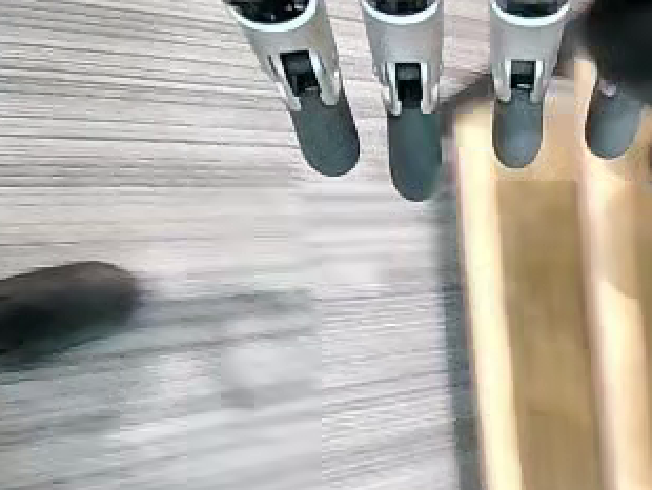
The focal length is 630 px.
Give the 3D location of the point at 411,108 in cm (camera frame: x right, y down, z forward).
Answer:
(2.0, -3.2, 14.6)

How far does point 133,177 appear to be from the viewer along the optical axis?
0.588 m

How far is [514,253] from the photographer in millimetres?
581

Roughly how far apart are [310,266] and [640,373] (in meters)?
0.339

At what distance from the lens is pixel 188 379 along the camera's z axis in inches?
23.14

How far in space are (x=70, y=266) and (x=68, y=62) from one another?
166mm

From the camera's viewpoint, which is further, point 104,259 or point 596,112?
point 104,259

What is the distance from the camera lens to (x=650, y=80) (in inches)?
2.52

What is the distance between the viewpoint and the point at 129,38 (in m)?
0.597

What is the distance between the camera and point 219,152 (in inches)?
24.12

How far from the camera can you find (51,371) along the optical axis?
0.557m

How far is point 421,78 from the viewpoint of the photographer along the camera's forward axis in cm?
13.6

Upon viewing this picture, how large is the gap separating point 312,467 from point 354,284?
0.180 m

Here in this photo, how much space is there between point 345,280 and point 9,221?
27.5 cm

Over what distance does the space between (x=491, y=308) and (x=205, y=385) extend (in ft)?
0.869

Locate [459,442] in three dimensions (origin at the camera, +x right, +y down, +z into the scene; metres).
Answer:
(0.143, 0.214, 0.664)

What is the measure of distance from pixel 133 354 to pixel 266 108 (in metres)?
0.249

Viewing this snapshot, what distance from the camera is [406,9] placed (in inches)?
4.50

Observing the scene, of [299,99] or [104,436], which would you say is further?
[104,436]

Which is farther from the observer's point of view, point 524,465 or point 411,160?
point 524,465

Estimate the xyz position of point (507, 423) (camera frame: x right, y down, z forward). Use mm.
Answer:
(169, 169, 570)
